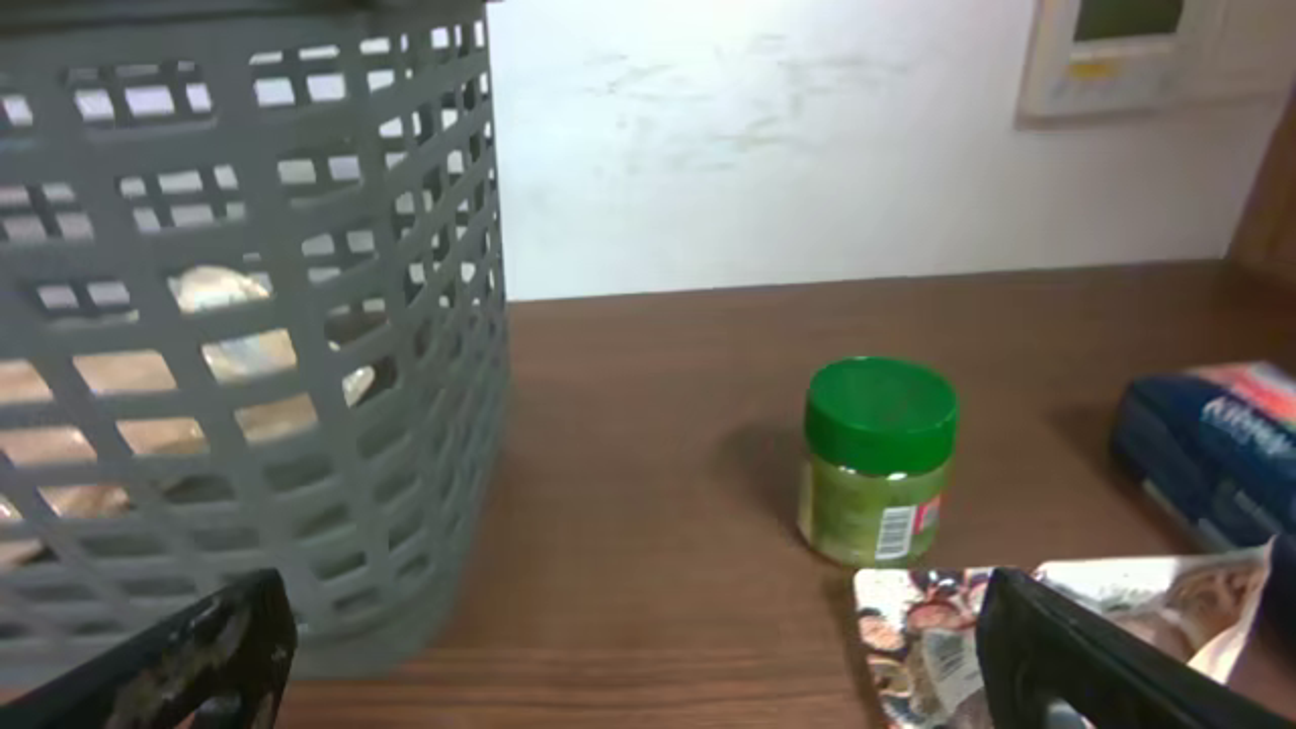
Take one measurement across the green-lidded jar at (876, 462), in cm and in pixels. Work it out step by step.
Actual size ≈ 5.8 cm
Opposite edges: (808, 455), (947, 470)
Size in pixels = √((947 - 808)² + (470 - 455)²) = 140 px
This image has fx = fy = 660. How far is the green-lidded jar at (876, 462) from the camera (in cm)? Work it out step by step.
Distance = focal length · actual size / size in pixels = 660 · 5.8 / 140 = 27.3 cm
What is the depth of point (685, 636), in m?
0.285
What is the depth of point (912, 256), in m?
0.610
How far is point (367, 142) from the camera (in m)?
0.185
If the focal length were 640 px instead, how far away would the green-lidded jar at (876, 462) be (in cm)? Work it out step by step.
Distance = focal length · actual size / size in pixels = 640 · 5.8 / 140 = 26.5 cm
